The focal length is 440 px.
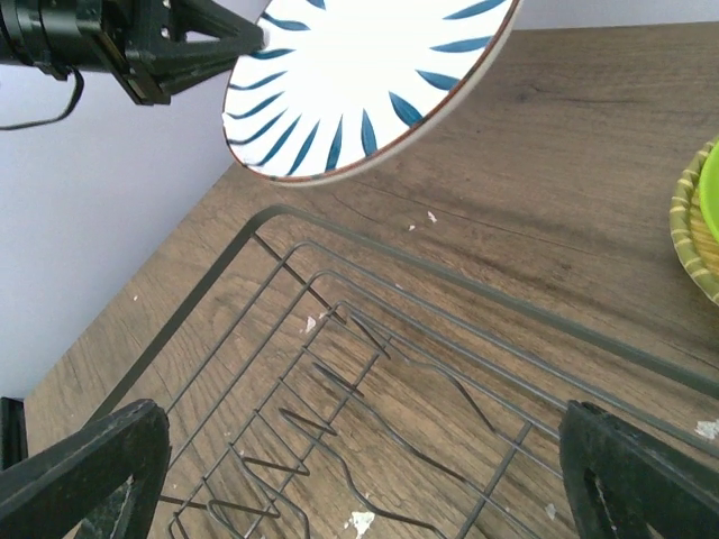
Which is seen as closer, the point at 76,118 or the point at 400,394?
the point at 400,394

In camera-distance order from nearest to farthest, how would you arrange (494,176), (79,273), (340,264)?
(494,176), (340,264), (79,273)

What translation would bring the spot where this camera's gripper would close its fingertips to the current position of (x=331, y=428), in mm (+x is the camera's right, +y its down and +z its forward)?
(-20, 79, 217)

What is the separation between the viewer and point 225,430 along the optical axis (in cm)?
36.6

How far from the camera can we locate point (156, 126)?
2.062ft

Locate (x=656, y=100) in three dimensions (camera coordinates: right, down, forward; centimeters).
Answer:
(22.2, -12.5, 32.1)

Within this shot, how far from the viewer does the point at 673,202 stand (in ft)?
0.815

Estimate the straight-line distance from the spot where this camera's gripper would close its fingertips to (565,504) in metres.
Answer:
0.182

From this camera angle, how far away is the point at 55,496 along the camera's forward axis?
0.061 metres

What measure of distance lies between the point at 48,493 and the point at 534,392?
0.247 metres

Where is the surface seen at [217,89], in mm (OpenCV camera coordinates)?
(-211, -272, 658)

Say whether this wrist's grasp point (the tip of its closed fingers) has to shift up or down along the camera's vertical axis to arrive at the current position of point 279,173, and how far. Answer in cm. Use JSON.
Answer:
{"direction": "up", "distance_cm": 8.7}

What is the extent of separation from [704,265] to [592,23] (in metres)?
0.289

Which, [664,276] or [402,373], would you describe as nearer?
[664,276]

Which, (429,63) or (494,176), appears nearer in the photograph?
(429,63)

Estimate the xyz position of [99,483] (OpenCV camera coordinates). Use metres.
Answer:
(-0.042, 0.035, 0.070)

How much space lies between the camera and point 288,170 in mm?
239

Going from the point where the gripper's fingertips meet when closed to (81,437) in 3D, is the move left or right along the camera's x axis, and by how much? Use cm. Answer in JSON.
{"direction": "left", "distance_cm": 4.8}

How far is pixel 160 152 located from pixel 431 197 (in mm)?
451

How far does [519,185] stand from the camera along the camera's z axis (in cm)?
34.5

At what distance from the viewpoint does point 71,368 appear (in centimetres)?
56.4

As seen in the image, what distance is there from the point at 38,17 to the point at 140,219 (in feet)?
1.386

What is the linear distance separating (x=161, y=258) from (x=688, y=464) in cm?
62.6

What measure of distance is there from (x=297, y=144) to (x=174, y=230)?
0.439 metres

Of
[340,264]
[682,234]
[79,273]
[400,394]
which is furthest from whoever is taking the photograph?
[79,273]

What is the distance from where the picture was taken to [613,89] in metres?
0.349

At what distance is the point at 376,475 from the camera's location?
278 mm
